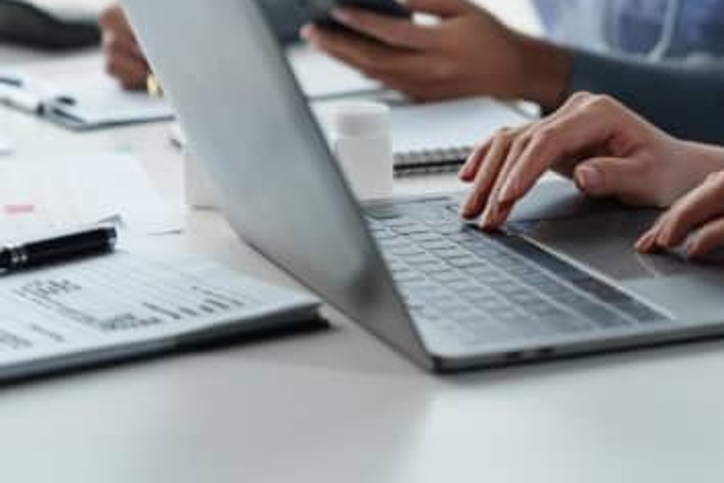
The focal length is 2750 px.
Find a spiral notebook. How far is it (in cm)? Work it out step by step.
Location: (444, 132)
Edge pixels: (395, 148), (516, 109)
Span in pixels = sqrt((516 - 395)^2 + (148 - 109)^2) = 127 px
True span: about 7.6 cm
Depth = focal length * true span / span in pixels = 2750 * 7.6 / 127 = 164.6 cm
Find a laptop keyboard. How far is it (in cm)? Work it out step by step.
Location: (491, 281)
Edge pixels: (377, 242), (665, 318)
Span in pixels = sqrt((665 - 377)^2 + (318 - 242)^2) = 298 px
True span: about 13.8 cm
Depth = focal length * true span / span in pixels = 2750 * 13.8 / 298 = 127.3 cm
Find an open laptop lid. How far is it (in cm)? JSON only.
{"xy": [242, 105], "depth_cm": 125.7}
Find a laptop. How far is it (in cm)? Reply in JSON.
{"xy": [405, 242], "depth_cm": 134.4}
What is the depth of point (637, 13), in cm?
202.7
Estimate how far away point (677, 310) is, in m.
1.244
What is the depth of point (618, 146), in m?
1.424
